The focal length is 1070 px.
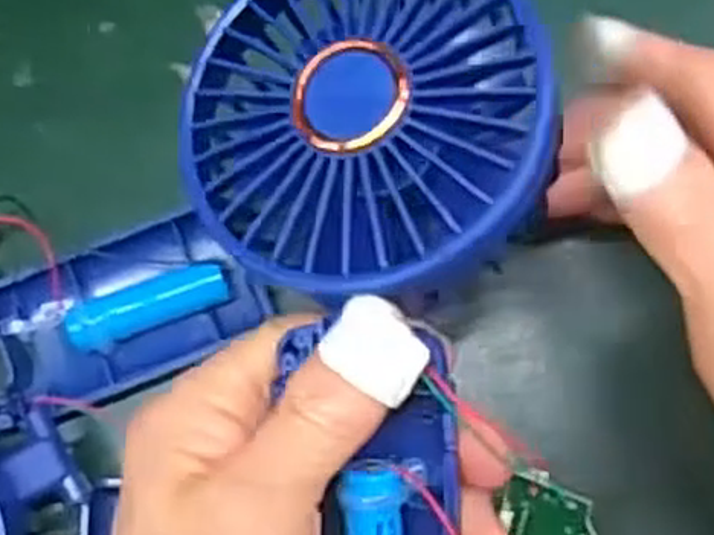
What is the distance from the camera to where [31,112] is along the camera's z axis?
35.0cm

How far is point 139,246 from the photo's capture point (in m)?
0.32

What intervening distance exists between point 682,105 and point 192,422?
0.13 meters

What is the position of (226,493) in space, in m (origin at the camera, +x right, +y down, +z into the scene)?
(-0.026, 0.046, 0.216)

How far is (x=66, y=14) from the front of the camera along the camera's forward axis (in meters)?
0.35

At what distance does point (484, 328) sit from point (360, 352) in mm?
100

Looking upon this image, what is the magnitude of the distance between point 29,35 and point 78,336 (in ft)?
0.34

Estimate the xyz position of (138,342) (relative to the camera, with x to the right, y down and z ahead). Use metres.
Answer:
(-0.065, 0.023, 0.323)

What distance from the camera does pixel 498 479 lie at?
23.9 cm

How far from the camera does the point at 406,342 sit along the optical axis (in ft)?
0.75

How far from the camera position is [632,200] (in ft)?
0.75

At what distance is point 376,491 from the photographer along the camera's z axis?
245 mm

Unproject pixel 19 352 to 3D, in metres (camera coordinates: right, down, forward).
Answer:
(-0.102, 0.026, 0.328)

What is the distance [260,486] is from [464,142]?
8.5cm

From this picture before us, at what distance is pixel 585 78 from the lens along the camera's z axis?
269mm

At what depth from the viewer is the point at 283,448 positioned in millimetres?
222

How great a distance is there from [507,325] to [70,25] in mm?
170
